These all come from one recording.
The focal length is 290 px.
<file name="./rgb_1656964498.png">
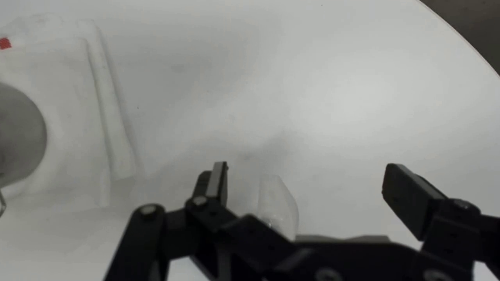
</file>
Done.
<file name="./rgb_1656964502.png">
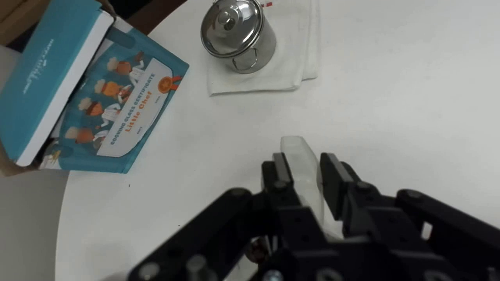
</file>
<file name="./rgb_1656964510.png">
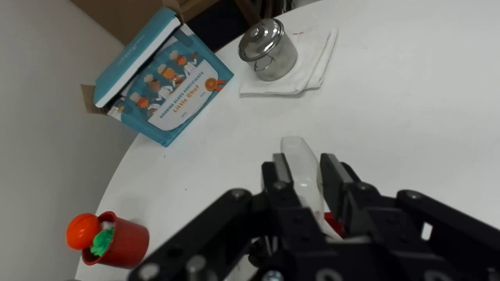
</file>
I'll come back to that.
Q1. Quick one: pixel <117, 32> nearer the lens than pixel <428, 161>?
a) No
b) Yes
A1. a

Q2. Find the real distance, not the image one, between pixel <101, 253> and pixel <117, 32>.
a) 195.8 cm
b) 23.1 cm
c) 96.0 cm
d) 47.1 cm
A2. c

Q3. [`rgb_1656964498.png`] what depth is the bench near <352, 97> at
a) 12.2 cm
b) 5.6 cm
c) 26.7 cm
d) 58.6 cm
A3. c

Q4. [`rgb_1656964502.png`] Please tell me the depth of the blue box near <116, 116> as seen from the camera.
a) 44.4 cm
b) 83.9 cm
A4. a

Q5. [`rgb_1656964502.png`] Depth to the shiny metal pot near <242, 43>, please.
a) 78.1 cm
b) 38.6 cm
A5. b

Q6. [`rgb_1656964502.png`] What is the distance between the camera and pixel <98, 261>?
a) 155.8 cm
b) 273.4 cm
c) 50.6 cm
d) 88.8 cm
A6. c

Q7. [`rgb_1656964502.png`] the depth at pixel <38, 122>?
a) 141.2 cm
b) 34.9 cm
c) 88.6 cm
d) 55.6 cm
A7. b

